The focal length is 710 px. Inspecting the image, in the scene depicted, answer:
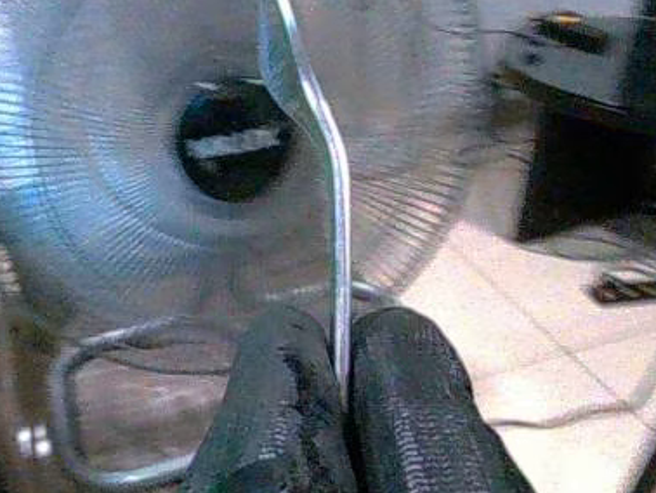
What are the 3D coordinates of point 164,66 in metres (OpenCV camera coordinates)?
(-0.117, -0.127, 0.501)

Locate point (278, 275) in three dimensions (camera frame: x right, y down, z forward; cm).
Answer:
(-4.4, 2.6, 62.3)

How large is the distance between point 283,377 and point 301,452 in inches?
0.44

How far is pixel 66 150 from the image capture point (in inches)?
19.85

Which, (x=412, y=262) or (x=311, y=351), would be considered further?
(x=412, y=262)

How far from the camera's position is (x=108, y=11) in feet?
1.588

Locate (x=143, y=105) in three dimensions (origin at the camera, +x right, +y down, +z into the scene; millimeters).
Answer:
(-133, -101, 505)

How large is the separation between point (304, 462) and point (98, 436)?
657 mm

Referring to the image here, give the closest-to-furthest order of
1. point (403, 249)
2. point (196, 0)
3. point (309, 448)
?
point (309, 448) → point (196, 0) → point (403, 249)

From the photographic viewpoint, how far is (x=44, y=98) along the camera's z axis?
49.1 cm

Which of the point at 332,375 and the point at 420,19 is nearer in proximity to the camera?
the point at 332,375

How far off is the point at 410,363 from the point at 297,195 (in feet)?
1.611

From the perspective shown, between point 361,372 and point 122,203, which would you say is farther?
point 122,203

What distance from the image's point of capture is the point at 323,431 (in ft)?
0.218

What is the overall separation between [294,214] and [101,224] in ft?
0.497

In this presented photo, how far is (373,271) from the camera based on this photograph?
632mm

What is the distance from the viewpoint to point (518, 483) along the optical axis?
64 millimetres

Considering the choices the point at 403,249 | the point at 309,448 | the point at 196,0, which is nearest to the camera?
the point at 309,448

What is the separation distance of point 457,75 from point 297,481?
0.537 metres

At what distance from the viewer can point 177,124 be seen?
51.4 cm

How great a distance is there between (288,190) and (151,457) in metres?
0.282

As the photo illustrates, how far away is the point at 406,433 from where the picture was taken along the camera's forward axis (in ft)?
0.219

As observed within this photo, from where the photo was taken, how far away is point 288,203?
565mm
